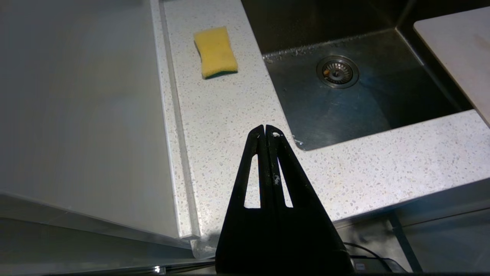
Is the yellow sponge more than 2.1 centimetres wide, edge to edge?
Yes

